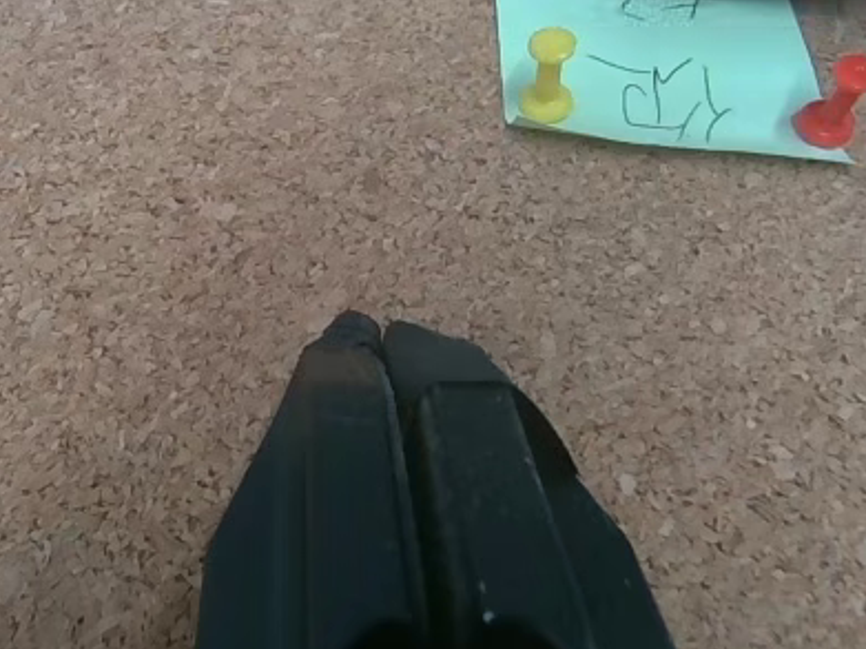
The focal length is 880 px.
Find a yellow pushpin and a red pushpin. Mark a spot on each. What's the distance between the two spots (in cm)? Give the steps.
Yellow pushpin: pixel (550, 76), depth ≈ 12.6 cm
Red pushpin: pixel (844, 102), depth ≈ 12.5 cm
Gap in the image plane ≈ 4.3 cm
Depth gap = 12.6 − 12.5 = 0.1 cm
Straight-line distance = √(gap in the image plane² + depth gap²) = √(4.3² + 0.1²) = 4.3 cm
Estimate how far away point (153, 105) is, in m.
0.130
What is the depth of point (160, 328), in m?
0.108
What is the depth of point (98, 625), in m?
0.088
